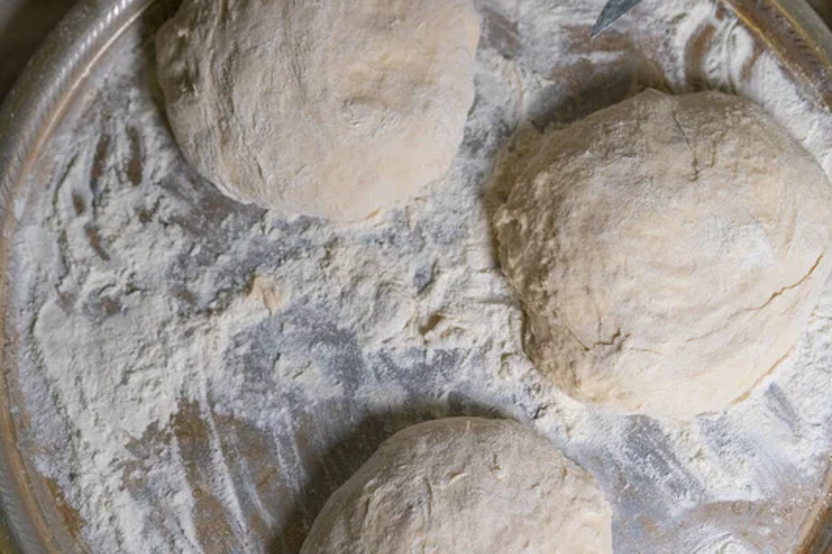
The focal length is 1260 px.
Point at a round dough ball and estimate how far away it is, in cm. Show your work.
Location: (667, 250)
Endpoints: (533, 359), (801, 147)
Size in pixels = √((801 - 533)² + (359 - 147)²) = 342 px
Actual size ≈ 14.0 cm
Depth = focal length · actual size / size in pixels = 1260 · 14.0 / 342 = 51.6 cm
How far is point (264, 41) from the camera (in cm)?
50.8
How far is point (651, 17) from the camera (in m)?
0.562
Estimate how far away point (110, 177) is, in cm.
54.2
